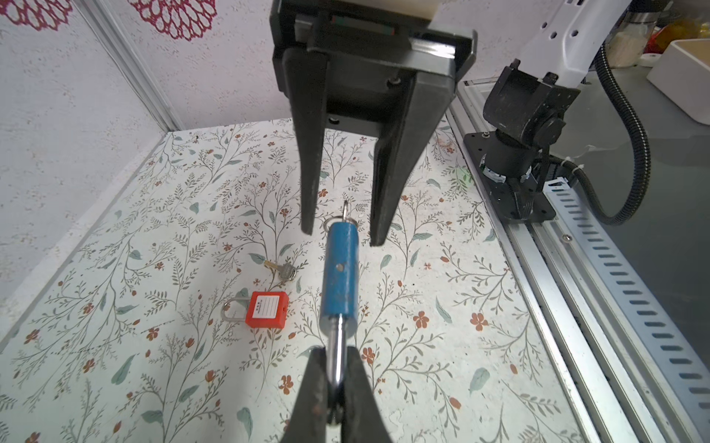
foreground pick, point column 59, row 55 vs point column 284, row 394	point column 284, row 394
spatial distance point column 53, row 51 to point column 44, row 118	0.128 meters
point column 44, row 118 camera depth	0.456 meters
point column 53, row 51 distance to camera	0.472 meters
range to point column 599, row 331	0.261 meters
